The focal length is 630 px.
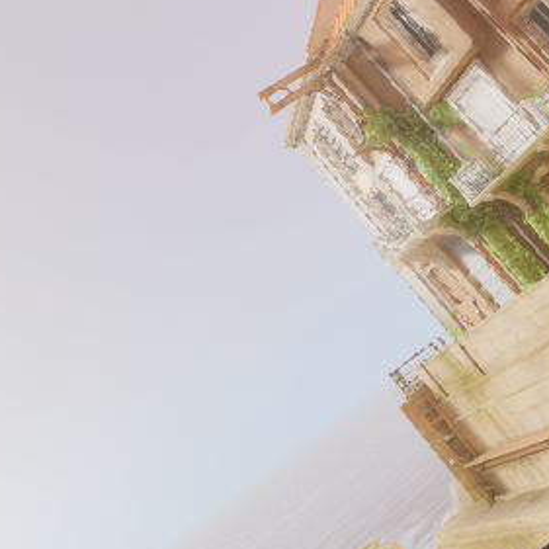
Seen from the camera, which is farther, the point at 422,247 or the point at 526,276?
the point at 422,247

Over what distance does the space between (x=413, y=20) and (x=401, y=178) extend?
19.3 feet

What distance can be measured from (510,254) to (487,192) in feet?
10.1

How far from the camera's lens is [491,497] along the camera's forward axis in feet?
75.6

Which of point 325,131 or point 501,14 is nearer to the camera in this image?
point 501,14

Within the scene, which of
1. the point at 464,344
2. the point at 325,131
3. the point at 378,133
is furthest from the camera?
the point at 325,131

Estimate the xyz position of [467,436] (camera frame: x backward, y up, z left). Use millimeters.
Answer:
(-23282, -6200, -7167)

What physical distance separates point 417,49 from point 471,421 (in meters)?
13.4

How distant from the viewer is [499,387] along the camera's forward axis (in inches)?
824

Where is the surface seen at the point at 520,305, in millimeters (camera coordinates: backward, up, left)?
(-18990, -1094, -7122)

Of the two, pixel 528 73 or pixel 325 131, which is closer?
pixel 528 73

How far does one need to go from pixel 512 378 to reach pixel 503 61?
10.4 meters

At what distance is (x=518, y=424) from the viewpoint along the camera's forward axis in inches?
826

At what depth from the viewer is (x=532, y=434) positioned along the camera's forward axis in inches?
810

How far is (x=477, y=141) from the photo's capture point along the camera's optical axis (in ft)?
79.1

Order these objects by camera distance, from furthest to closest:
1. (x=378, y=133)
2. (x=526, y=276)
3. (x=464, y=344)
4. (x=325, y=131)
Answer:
(x=325, y=131), (x=378, y=133), (x=526, y=276), (x=464, y=344)

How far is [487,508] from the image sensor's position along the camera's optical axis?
898 inches

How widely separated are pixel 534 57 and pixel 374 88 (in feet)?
20.7

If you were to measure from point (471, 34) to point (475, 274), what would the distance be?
901cm

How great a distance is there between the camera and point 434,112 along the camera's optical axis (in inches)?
976

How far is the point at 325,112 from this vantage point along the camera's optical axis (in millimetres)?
29172

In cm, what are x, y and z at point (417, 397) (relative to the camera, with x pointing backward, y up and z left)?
(-2418, -492, -545)

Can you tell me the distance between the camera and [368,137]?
2630 centimetres
